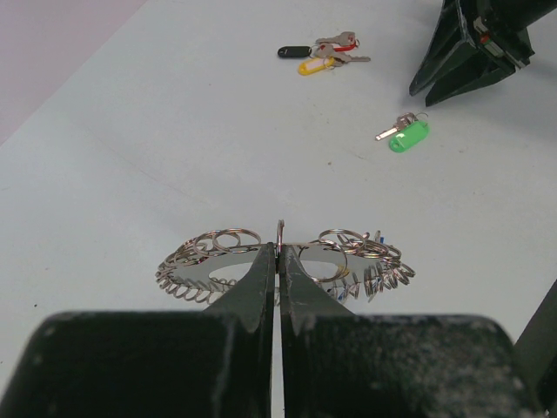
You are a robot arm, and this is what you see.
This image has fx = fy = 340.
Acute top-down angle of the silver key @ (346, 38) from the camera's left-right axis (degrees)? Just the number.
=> 10
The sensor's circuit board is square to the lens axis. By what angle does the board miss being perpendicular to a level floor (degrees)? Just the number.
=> 65
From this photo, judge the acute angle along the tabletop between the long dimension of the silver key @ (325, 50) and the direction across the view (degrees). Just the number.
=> 31
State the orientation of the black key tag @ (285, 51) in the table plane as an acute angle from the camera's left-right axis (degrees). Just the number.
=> 11
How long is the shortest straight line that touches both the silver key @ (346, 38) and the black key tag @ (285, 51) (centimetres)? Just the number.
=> 1
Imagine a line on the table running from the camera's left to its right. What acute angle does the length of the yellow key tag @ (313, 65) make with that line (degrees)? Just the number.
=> 14
